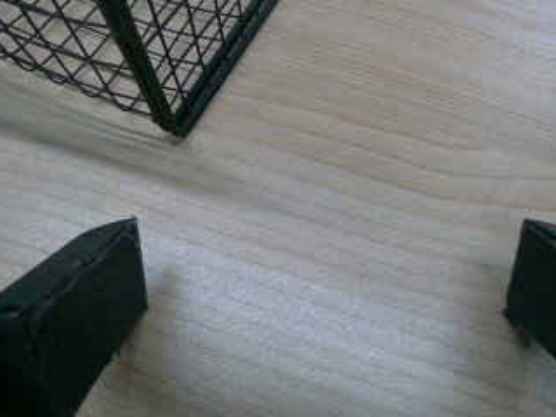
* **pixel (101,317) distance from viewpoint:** 7 cm
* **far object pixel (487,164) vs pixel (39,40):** pixel (39,40)
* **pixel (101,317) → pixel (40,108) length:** 9 cm
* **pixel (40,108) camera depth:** 13 cm
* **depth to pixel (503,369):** 9 cm
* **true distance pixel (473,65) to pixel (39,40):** 16 cm
